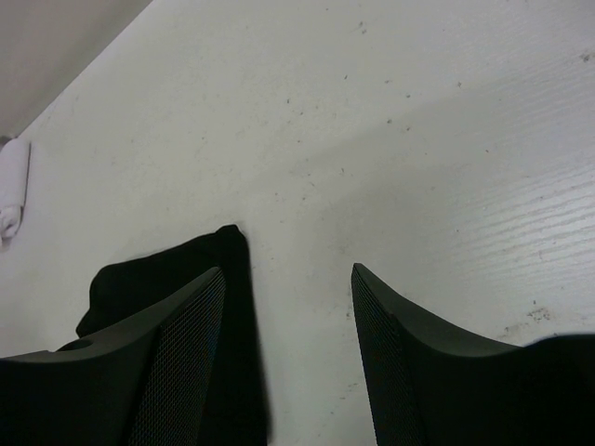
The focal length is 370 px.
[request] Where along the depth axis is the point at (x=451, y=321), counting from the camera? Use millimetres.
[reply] 193 mm
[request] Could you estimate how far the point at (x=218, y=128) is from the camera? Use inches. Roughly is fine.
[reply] 13 in
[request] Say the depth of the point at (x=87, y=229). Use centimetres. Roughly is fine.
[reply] 45 cm
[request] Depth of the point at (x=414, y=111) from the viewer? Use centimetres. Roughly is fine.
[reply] 23 cm
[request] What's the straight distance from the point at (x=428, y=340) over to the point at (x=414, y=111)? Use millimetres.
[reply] 189 mm
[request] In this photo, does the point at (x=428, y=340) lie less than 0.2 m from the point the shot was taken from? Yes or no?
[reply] yes
